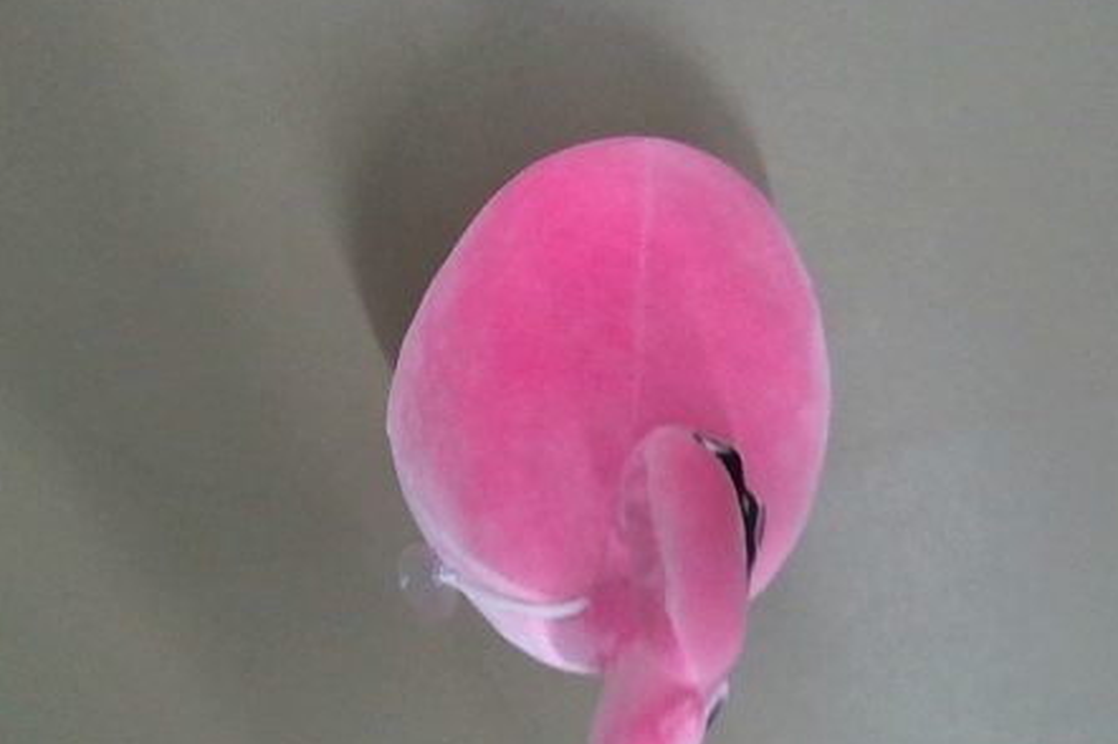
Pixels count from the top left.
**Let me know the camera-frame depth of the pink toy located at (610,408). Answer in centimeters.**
The camera is 26.6 centimeters from the pink toy located at (610,408).

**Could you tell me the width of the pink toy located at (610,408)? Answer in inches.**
Maybe 5.3 inches.

